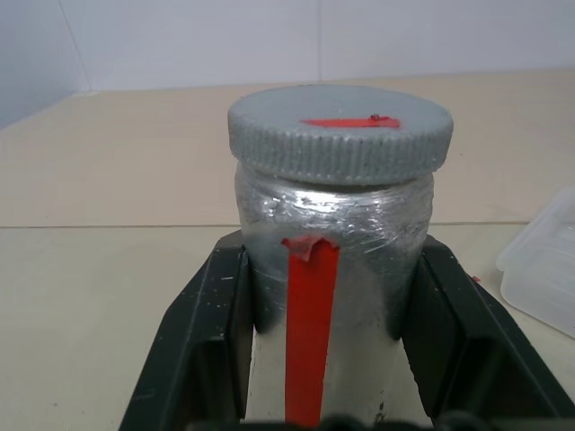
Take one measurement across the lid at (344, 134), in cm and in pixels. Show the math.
True size: about 4.0 cm
Edge pixels: (229, 129), (449, 140)
Size in the image = sqrt((449 - 229)^2 + (140 - 129)^2) = 220 px
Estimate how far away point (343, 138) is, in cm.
5.6
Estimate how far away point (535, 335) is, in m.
0.15
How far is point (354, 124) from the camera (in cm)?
6.2
